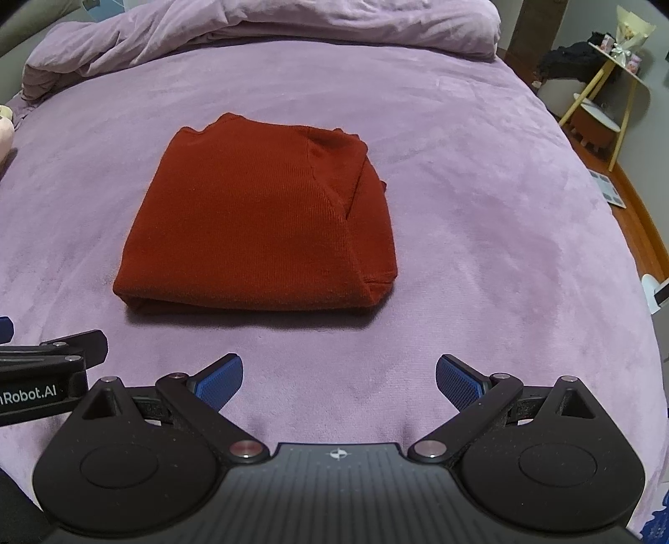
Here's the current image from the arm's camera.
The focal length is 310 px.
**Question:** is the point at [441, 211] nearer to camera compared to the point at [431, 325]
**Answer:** No

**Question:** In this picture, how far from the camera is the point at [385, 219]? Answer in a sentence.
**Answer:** It's roughly 26.8 cm from the lens.

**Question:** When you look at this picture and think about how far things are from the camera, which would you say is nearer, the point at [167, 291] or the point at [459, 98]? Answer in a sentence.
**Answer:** The point at [167, 291] is closer.

